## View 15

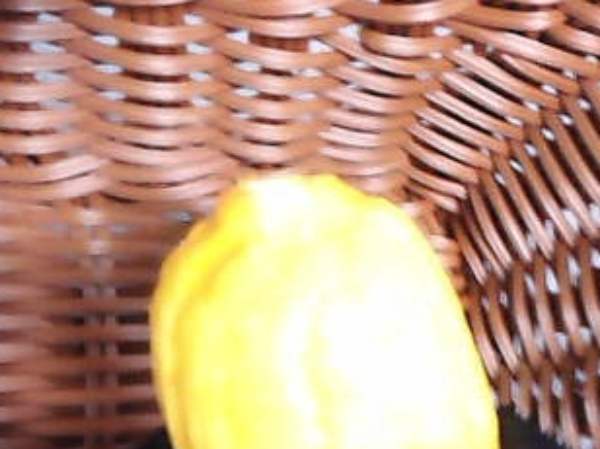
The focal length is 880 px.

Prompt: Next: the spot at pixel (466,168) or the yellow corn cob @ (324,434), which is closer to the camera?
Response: The yellow corn cob @ (324,434) is closest.

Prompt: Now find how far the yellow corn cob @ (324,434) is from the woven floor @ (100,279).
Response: It's about 11.0 centimeters.

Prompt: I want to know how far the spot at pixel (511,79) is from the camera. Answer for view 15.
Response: It's about 19.0 centimeters away.

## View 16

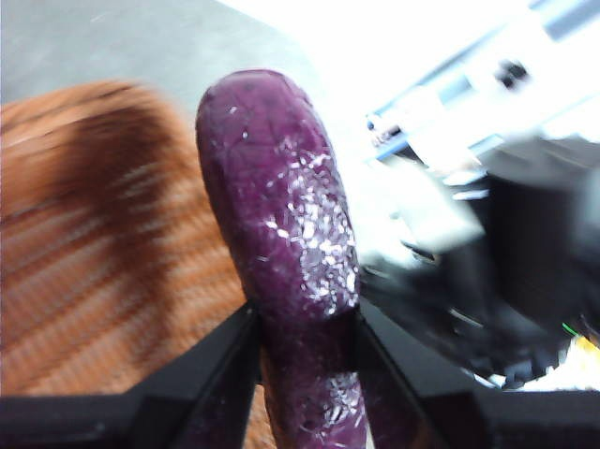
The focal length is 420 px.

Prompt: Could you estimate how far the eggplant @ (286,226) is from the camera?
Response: Looks like 11.0 centimeters.

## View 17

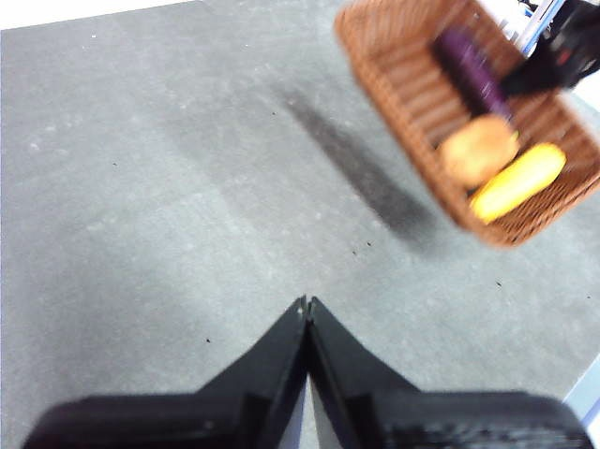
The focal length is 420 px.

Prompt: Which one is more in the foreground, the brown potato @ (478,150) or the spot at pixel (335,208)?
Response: The closer one is the brown potato @ (478,150).

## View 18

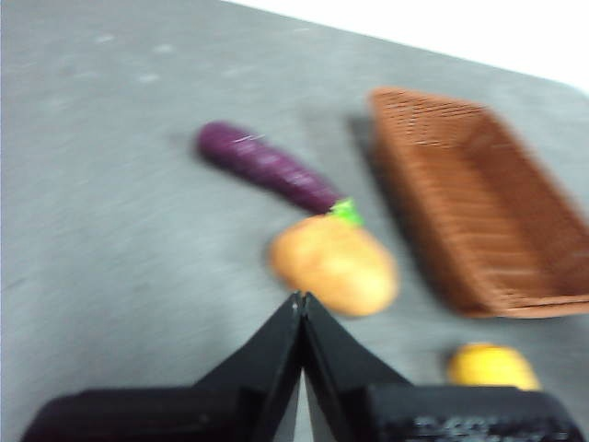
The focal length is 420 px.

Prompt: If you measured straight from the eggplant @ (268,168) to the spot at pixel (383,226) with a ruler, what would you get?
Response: Approximately 12.9 centimeters.

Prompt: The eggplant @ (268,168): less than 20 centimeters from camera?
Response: no

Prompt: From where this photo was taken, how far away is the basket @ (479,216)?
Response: 47.3 centimeters.

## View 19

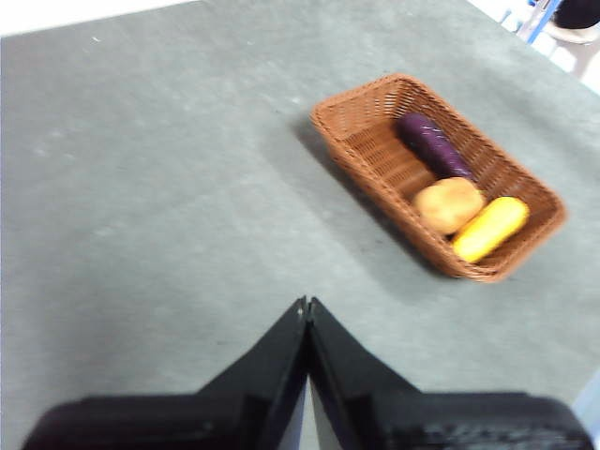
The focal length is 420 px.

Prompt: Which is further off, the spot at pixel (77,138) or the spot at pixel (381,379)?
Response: The farther one is the spot at pixel (77,138).

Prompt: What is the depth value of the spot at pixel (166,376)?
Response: Somewhere near 37.7 centimeters.

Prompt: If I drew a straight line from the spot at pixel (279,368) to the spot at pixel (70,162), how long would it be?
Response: Around 49.7 centimeters, point to point.

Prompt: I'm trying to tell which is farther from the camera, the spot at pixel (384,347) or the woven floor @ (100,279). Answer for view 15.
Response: It would be the woven floor @ (100,279).

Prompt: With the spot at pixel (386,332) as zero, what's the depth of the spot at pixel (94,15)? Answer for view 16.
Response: By about 38.0 centimeters.

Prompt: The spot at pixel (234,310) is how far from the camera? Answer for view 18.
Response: I'd say 29.3 centimeters.

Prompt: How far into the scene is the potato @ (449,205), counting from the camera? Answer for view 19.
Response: Roughly 48.8 centimeters.

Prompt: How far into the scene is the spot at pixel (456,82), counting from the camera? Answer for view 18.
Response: 76.0 centimeters or so.

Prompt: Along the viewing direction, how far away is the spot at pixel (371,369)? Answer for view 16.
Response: About 10.8 centimeters from the camera.

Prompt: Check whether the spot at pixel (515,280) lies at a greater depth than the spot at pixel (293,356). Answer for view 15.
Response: yes

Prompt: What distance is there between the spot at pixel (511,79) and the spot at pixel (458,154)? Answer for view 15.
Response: It's about 2.6 centimeters.

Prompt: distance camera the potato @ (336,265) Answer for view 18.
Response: 28.2 centimeters or so.

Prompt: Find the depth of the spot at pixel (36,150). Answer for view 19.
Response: Maybe 49.5 centimeters.

